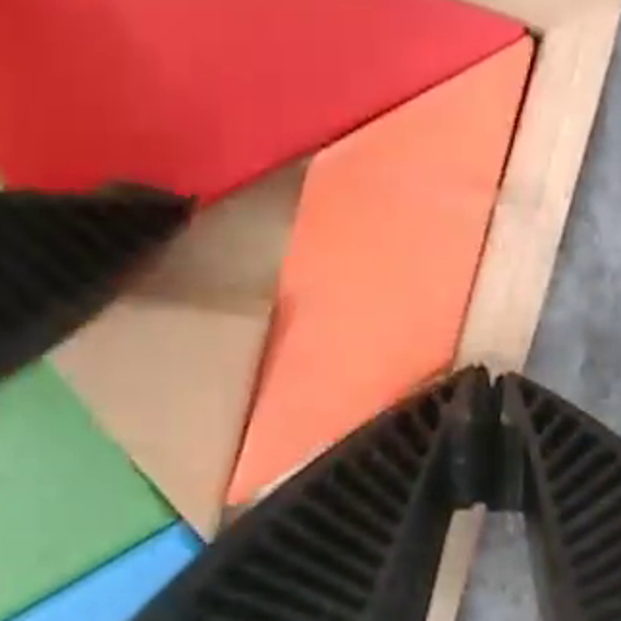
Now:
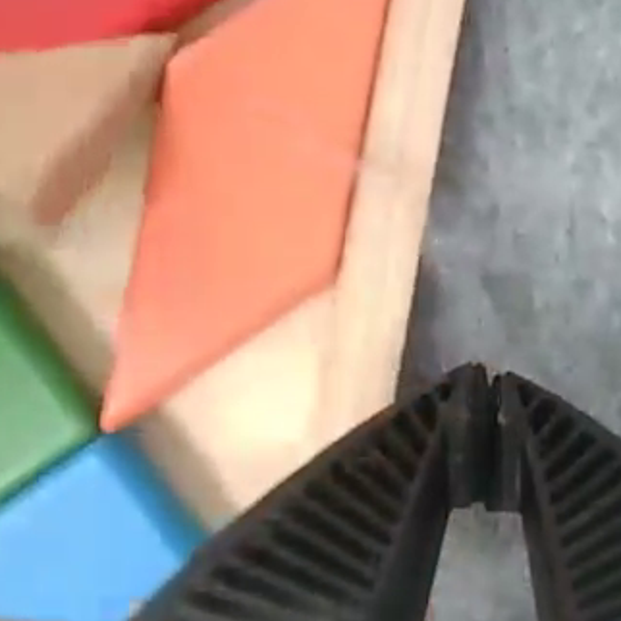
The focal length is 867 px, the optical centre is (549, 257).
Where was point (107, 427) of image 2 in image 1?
moved
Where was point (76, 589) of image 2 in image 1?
hidden
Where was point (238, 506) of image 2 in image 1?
hidden
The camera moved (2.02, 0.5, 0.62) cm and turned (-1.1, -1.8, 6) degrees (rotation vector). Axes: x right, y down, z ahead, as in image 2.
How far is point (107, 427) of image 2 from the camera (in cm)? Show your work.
Same point in image 1: it moved, so can't triangulate
Estimated depth: about 11.2 cm
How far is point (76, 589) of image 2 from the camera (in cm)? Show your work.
Same point in image 1: hidden, so can't triangulate
Estimated depth: about 11.3 cm
